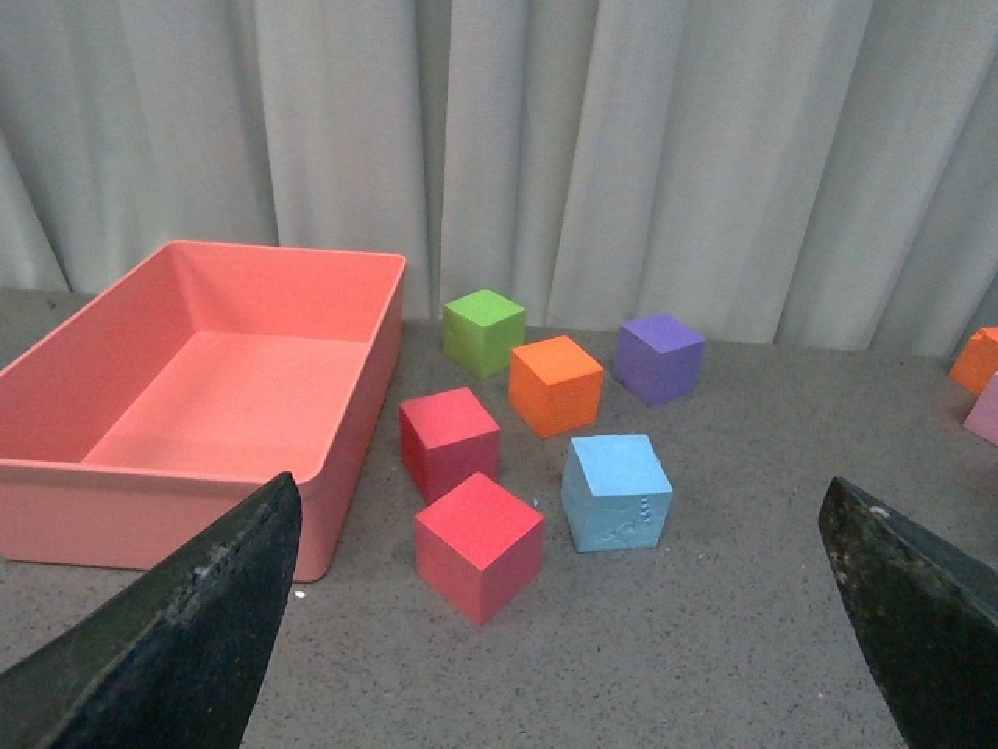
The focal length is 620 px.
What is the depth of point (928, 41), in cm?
55.6
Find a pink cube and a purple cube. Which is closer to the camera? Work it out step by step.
Pink cube: at (479, 537), depth ≈ 38.1 cm
Purple cube: at (660, 351), depth ≈ 57.8 cm
Depths: 38.1 < 57.8
Answer: pink cube
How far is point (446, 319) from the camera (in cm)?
64.0
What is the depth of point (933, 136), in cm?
58.6
